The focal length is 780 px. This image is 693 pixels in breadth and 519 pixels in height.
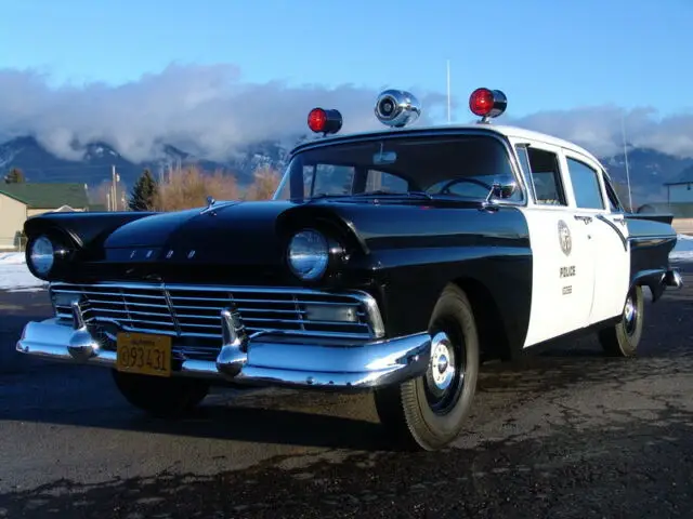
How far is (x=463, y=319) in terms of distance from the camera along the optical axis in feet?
13.1

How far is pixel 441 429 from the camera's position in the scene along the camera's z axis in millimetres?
3891

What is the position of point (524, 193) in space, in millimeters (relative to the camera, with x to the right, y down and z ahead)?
(1081, -404, 4754)

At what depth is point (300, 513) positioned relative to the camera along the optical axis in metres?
3.16

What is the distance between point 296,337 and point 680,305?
8363 mm

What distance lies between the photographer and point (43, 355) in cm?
415

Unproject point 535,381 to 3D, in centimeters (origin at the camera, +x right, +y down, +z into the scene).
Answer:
(140, 90, 579)

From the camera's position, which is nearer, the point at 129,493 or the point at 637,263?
the point at 129,493

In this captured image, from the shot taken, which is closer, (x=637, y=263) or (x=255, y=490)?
(x=255, y=490)

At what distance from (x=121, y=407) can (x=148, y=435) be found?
81 cm

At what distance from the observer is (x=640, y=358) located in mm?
6684

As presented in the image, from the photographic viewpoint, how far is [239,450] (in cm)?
407

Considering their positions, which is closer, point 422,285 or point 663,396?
point 422,285

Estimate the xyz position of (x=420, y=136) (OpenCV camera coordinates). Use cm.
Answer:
(47, -78, 498)

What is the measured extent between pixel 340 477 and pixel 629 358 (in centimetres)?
394

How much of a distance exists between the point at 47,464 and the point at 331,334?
1655 millimetres

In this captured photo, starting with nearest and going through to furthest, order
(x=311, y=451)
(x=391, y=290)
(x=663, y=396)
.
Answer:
(x=391, y=290) → (x=311, y=451) → (x=663, y=396)

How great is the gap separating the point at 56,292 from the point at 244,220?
3.95 feet

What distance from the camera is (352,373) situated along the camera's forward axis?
325 centimetres

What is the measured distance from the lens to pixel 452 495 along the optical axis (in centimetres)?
333

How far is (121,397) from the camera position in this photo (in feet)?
17.9

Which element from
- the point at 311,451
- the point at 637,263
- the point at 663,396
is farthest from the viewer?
the point at 637,263

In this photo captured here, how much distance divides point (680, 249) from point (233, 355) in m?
24.8
